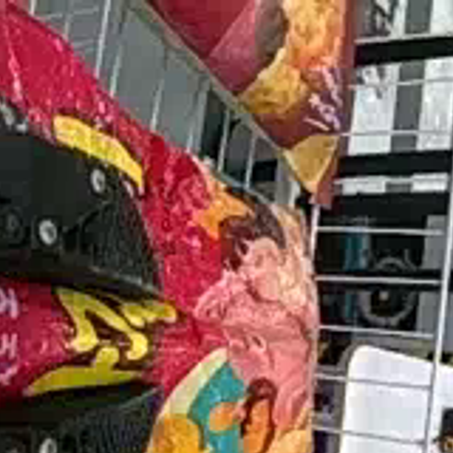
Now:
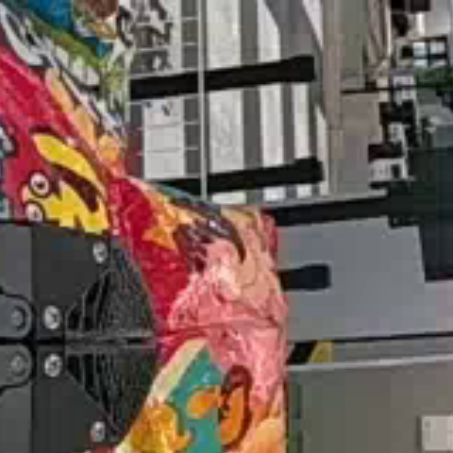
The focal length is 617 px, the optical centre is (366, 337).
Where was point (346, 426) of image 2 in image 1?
out of view
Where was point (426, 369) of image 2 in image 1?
out of view
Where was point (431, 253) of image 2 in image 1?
out of view
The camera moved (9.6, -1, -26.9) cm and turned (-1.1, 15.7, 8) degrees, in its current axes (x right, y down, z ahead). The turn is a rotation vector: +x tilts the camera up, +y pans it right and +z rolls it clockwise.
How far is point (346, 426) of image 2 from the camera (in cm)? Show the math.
Match in image 1: out of view, so can't triangulate
Estimated depth ≈ 220.4 cm
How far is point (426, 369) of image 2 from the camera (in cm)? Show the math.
Match in image 1: out of view, so can't triangulate
Estimated depth ≈ 216.6 cm
